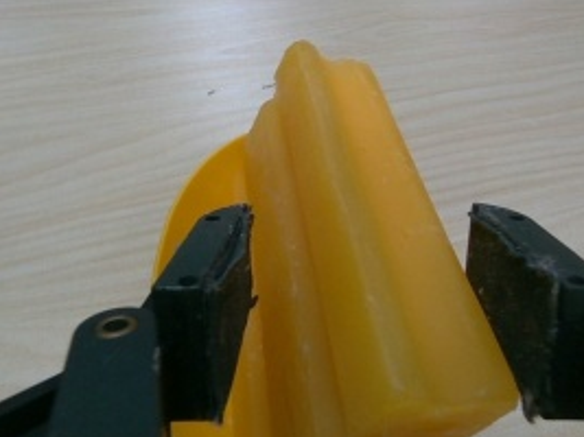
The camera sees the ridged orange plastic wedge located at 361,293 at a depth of 7.7 centimeters.
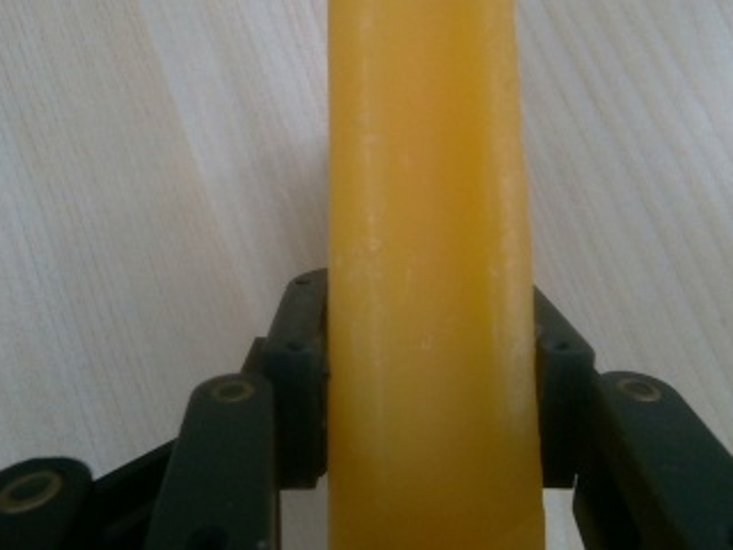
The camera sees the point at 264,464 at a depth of 5.6 centimeters.
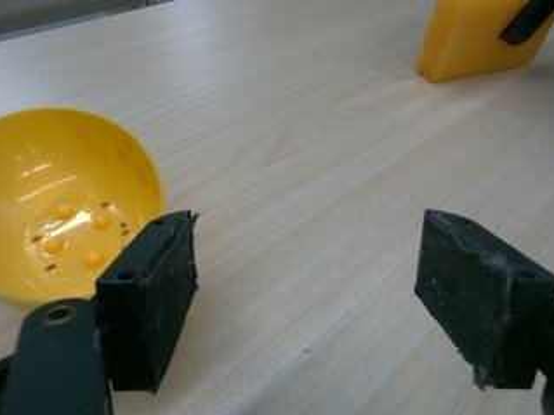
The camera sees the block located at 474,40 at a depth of 31.7 centimeters.
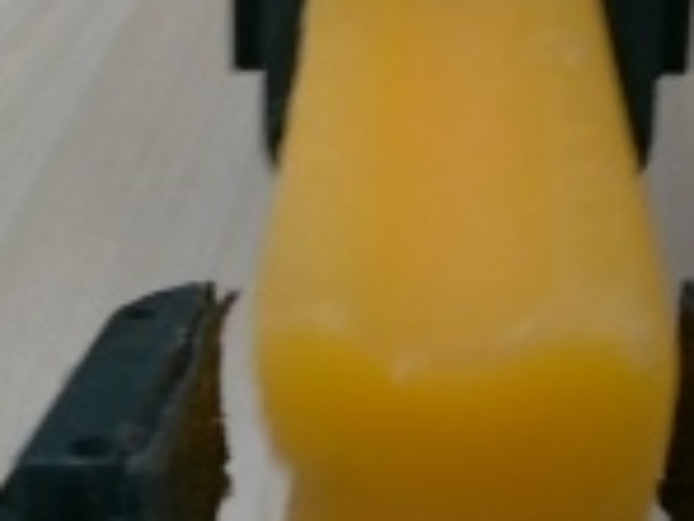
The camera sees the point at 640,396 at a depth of 7.6 centimeters.
